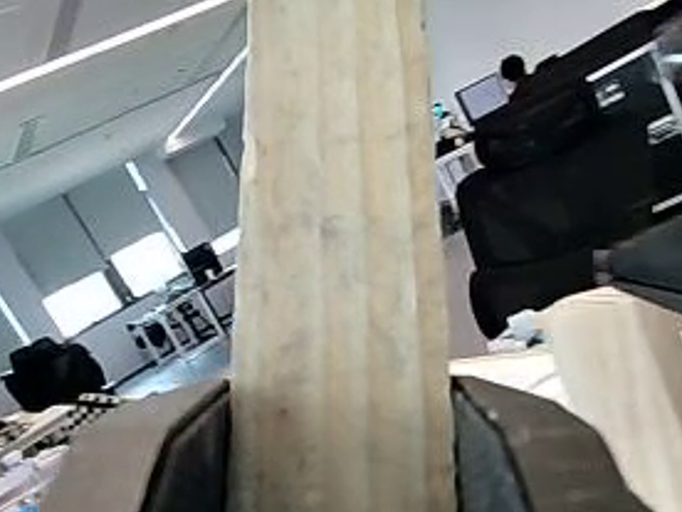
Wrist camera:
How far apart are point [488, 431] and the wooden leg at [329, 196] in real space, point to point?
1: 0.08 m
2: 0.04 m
2
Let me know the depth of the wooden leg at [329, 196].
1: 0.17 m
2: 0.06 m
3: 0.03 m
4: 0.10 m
4
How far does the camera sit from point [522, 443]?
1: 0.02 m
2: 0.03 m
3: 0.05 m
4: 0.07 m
4
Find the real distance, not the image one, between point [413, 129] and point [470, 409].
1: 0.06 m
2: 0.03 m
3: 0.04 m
3
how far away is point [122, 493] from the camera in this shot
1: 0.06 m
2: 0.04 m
1
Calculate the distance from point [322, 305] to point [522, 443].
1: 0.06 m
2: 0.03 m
2
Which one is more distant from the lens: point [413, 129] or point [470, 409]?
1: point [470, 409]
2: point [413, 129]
2
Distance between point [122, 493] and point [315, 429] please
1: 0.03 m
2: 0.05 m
1
